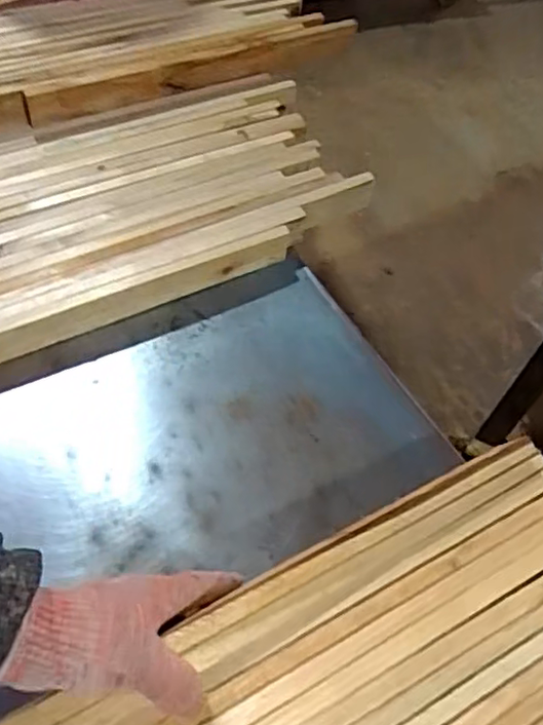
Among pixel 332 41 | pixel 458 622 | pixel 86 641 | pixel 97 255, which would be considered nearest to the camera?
pixel 86 641

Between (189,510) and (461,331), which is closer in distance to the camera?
(189,510)

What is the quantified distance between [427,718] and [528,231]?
169.2 centimetres

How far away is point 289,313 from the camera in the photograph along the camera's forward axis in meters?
0.717

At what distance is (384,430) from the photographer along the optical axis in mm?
641

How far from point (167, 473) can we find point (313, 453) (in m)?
0.140

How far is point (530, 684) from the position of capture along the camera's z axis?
49.1cm

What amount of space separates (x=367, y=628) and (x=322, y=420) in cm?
20.5

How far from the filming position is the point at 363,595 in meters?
0.507

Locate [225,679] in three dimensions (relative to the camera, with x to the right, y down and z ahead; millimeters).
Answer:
(-33, 221, 466)

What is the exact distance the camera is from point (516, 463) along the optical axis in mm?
570

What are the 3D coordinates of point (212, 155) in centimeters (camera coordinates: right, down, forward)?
(-7.3, -25.8, 77.4)

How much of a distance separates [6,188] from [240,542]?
47.2cm

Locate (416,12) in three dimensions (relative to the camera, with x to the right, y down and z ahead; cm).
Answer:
(58.3, -140.6, 248.8)

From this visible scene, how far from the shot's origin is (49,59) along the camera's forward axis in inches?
30.32

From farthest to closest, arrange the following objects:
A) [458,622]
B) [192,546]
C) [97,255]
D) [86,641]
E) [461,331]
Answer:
[461,331] > [97,255] > [192,546] > [458,622] > [86,641]

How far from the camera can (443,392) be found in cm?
144.1

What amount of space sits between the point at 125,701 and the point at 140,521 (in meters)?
0.165

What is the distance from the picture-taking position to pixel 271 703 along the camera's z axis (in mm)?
465

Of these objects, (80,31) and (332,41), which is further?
(332,41)

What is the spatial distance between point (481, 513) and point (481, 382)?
95.1 centimetres

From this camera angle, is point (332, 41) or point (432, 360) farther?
point (432, 360)

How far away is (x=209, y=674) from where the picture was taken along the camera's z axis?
0.464 m
